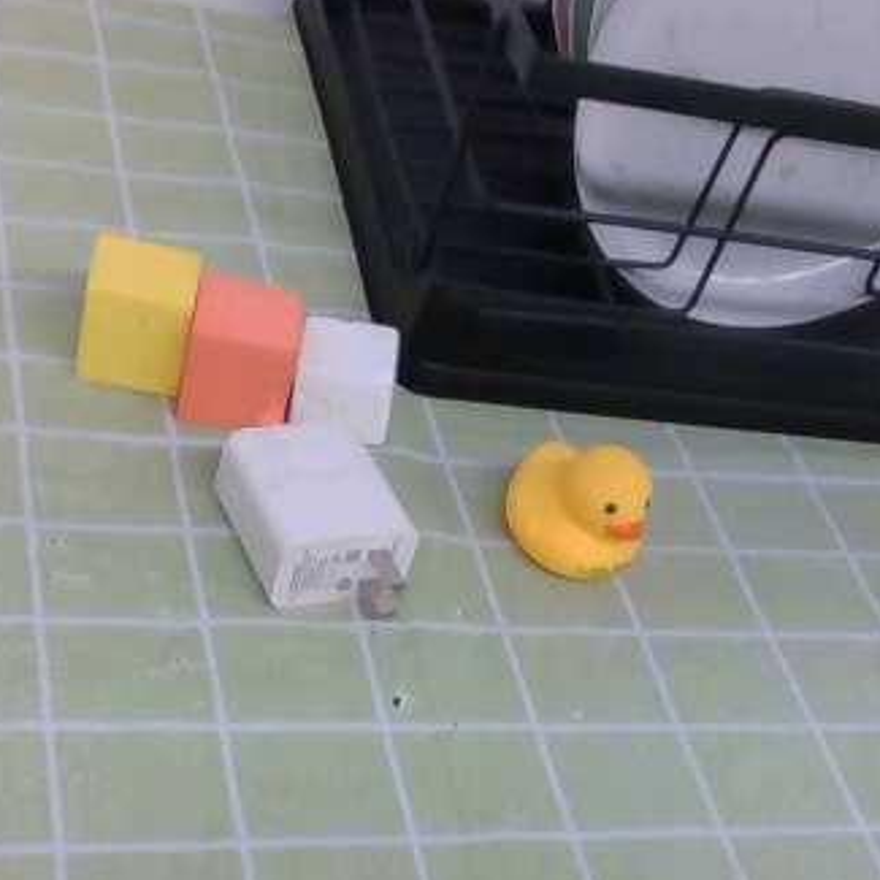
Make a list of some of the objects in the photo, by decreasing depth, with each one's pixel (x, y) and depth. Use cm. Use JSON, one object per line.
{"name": "white cube", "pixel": [345, 377], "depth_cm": 53.7}
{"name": "yellow rubber duck", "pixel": [578, 515], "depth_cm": 52.4}
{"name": "orange block", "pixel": [247, 337], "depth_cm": 52.4}
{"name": "yellow block", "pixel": [139, 301], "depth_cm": 52.3}
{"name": "white box", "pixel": [315, 518], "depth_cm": 48.5}

